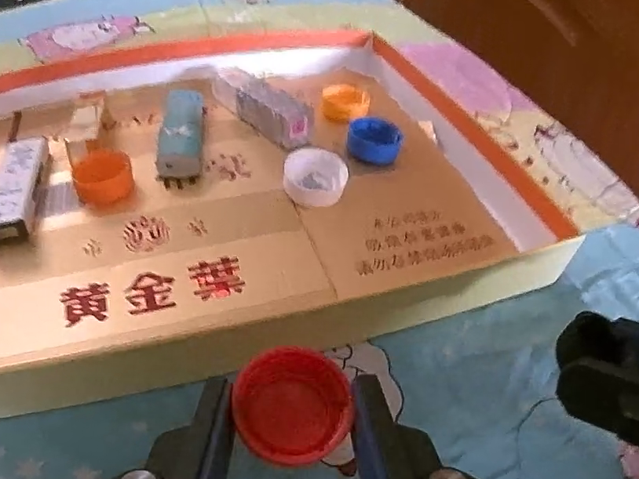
1. The white cap @ (315, 177) wider than 80 mm? (yes/no)
no
2. The cardboard tray @ (220, 353) stays where it is. Does the orange cap @ (101, 177) need to be moved left or right to reach it?
right
3. Seen from the camera, does the white cap @ (315, 177) have to move closer or farther to get over to the cardboard tray @ (220, 353)?
closer
4. With the orange cap @ (101, 177) as the goal, is the required motion of the blue cap @ (375, 139) to the left or to the right in the image?
left
5. The orange cap @ (101, 177) is the target. Which way does the red bottle cap @ (290, 415) have to move in the image to reach it, right or left?
left
6. To reach the red bottle cap @ (290, 415), which is stationary, would the orange cap @ (101, 177) move closer to the camera or farther from the camera?
closer
7. If someone slid the red bottle cap @ (290, 415) over to the orange cap @ (101, 177), would it travel up or down in the frame?
up
8. Relative to where the red bottle cap @ (290, 415) is, is the blue cap @ (375, 139) farther from the lens or closer to it?
farther
